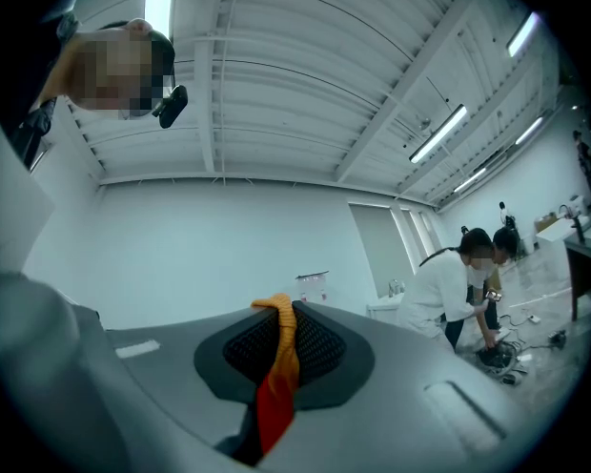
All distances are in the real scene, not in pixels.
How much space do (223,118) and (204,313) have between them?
1995 millimetres

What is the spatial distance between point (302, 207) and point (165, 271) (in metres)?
1.859

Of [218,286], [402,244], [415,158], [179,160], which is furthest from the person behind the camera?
[402,244]

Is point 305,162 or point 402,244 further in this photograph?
point 402,244

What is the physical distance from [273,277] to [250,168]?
4.682 feet

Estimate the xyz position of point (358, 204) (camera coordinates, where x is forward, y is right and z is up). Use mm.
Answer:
(2669, 1246, 623)

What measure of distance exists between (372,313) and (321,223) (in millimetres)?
1367

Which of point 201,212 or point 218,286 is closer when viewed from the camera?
point 218,286

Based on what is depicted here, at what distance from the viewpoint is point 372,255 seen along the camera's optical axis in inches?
87.19

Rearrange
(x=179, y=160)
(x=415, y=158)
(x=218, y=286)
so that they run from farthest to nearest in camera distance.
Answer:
(x=415, y=158) → (x=179, y=160) → (x=218, y=286)

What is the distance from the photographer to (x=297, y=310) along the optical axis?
10.1cm

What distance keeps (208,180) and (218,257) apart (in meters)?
1.136

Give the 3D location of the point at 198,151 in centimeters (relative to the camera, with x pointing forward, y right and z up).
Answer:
(142.8, -120.2, 105.9)

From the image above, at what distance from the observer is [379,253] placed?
7.541 feet

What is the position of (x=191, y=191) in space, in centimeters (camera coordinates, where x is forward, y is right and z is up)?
(161.6, -138.6, 59.7)

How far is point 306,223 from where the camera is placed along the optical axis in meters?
1.930

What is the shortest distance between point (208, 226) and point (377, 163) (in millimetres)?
2775

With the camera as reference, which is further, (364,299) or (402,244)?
(402,244)

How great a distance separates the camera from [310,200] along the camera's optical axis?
6.970 feet

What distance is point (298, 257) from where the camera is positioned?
1691 mm

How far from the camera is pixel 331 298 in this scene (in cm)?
159.4

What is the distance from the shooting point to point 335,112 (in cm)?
130.0

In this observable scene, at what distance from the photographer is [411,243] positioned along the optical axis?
268.4 centimetres
